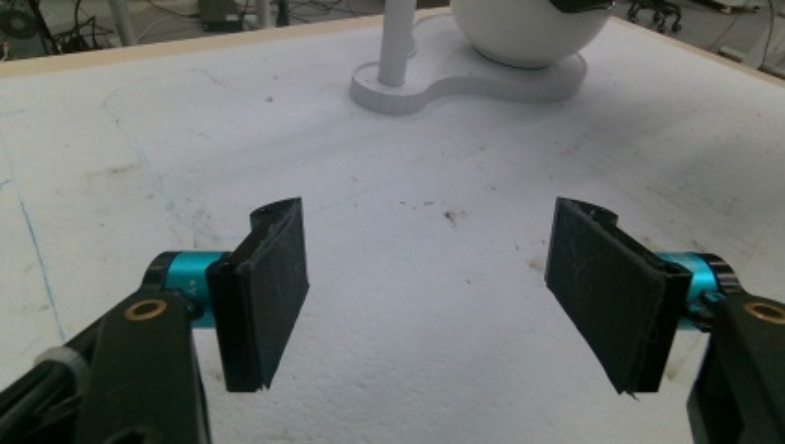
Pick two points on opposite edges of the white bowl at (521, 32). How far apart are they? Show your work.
Actual span ≈ 10.3 cm
Opposite edges: (465, 34), (597, 34)
Span in the image = 597 - 465 = 132 px
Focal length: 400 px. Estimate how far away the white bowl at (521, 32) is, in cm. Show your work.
Depth = focal length × actual span / span in the image = 400 × 10.3 / 132 = 31.2 cm
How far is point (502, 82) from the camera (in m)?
0.325
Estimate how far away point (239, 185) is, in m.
0.210
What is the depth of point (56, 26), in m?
1.509
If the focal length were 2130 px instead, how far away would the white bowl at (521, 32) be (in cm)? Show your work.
Depth = focal length × actual span / span in the image = 2130 × 10.3 / 132 = 166.2 cm
